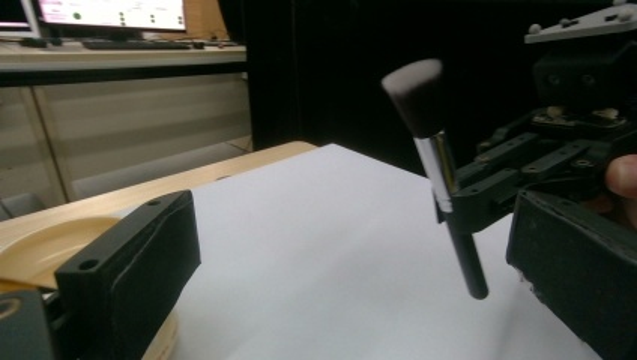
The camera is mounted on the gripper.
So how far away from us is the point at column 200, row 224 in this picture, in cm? 40.7 cm
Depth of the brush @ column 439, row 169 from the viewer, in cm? 15.7 cm
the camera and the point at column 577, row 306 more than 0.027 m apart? yes
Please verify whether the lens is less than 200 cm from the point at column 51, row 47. yes
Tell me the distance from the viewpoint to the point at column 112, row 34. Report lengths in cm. 156.8 cm
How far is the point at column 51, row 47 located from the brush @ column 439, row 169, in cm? 169.3 cm
